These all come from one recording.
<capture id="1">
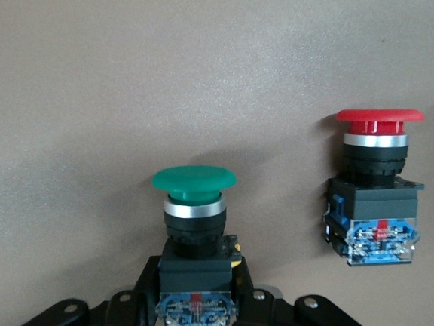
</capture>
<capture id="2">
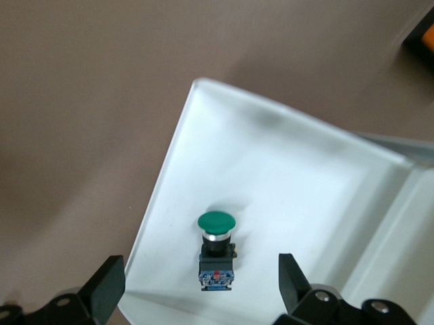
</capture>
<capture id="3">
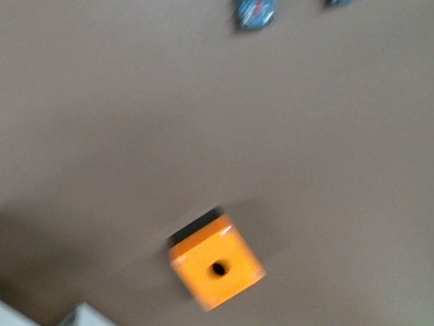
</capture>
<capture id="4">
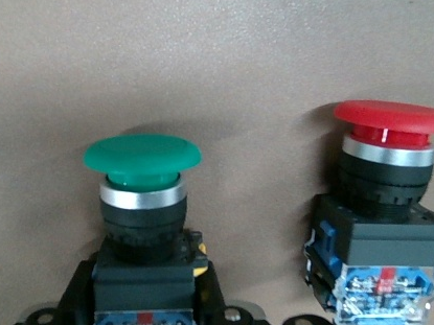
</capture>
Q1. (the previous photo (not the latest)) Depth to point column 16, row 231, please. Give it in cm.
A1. 50.9

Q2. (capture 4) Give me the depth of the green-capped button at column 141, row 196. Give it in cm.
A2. 12.3

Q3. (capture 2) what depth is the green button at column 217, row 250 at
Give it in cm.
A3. 26.1

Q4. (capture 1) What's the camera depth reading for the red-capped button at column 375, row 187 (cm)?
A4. 13.8

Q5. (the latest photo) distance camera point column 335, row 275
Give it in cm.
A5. 14.5

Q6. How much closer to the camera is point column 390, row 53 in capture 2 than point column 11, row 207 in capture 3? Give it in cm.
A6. 17.4

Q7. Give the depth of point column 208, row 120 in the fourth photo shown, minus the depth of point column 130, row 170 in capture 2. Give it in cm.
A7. -19.7

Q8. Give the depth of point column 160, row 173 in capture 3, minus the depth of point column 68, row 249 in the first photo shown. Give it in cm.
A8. 36.3

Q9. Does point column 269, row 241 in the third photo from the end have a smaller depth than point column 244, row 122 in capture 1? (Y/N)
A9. N

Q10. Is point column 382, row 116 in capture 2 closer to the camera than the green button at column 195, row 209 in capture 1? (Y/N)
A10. N

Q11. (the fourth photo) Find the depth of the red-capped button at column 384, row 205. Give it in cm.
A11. 13.9

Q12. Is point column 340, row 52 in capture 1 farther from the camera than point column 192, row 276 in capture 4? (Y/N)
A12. Y

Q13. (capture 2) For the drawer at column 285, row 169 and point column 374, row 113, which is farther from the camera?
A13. point column 374, row 113

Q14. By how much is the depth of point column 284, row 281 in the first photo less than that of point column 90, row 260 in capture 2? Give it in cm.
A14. 20.2

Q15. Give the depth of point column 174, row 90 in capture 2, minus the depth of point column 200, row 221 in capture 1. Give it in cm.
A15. 20.1

